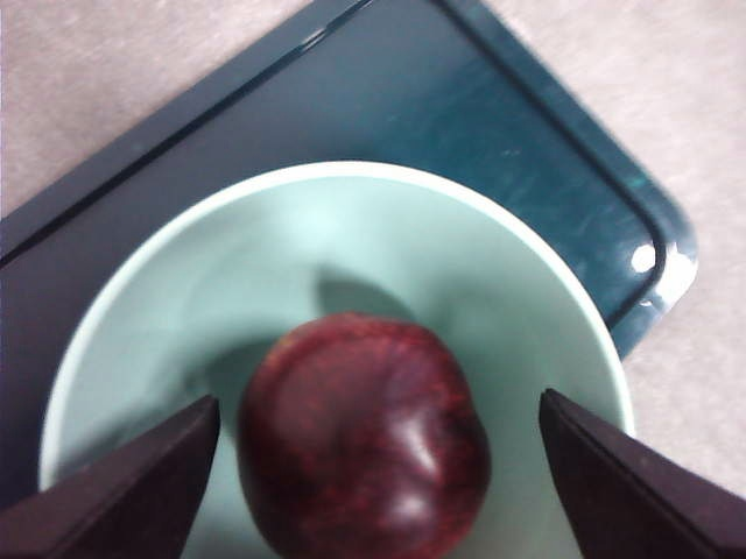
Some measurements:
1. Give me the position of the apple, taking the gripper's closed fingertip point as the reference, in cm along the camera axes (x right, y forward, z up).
(-0.4, -2.2, -0.3)
